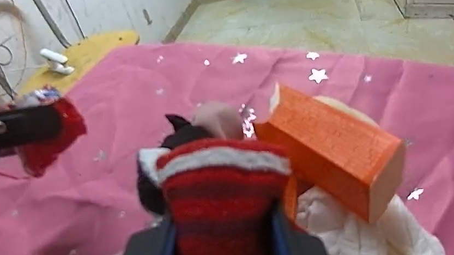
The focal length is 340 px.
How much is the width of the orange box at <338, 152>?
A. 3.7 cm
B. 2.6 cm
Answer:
A
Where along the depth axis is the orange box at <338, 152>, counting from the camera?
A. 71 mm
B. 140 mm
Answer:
B
